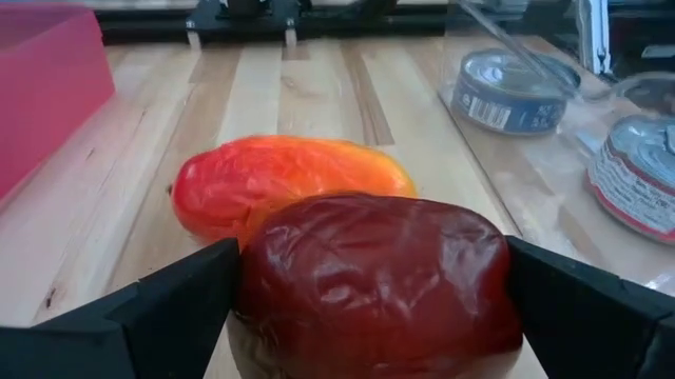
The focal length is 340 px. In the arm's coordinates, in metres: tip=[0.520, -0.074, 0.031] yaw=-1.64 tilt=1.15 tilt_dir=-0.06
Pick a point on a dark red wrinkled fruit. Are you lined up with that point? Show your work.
Dark red wrinkled fruit: at (381, 279)
Going straight down, the gripper lands at: (371, 252)
Gap right in the picture ≈ 0.000 m
Gap up in the picture ≈ -0.023 m
Picture right, in the arm's axes = (cos(yaw), sin(yaw)) = (cos(-1.64), sin(-1.64)) = (-0.069, -0.998)
Picture up, in the arm's axes = (-sin(yaw), cos(yaw)) = (0.998, -0.069)
Move = gap right * picture right + gap up * picture up = 0.000 * (-0.069, -0.998) + (-0.023) * (0.998, -0.069) = (-0.023, 0.002) m
Target = tip + move = (0.520, -0.074) + (-0.023, 0.002) = (0.497, -0.072) m
Length of the move = sqrt((-0.023)^2 + 0.002^2) = 0.023 m
Lined up (within 0.02 m)? 0.023 >= 0.02, so no
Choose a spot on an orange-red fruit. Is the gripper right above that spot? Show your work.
Orange-red fruit: at (285, 180)
Going straight down, the gripper lands at: (371, 252)
Gap right in the picture ≈ -0.034 m
Gap up in the picture ≈ 0.043 m
Picture right, in the arm's axes = (cos(yaw), sin(yaw)) = (cos(-1.64), sin(-1.64)) = (-0.069, -0.998)
Picture up, in the arm's axes = (-sin(yaw), cos(yaw)) = (0.998, -0.069)
Move = gap right * picture right + gap up * picture up = -0.034 * (-0.069, -0.998) + 0.043 * (0.998, -0.069) = (0.045, 0.031) m
Target = tip + move = (0.520, -0.074) + (0.045, 0.031) = (0.565, -0.043) m
Length of the move = sqrt(0.045^2 + 0.031^2) = 0.055 m
Lined up (within 0.02 m)? 0.055 >= 0.02, so no
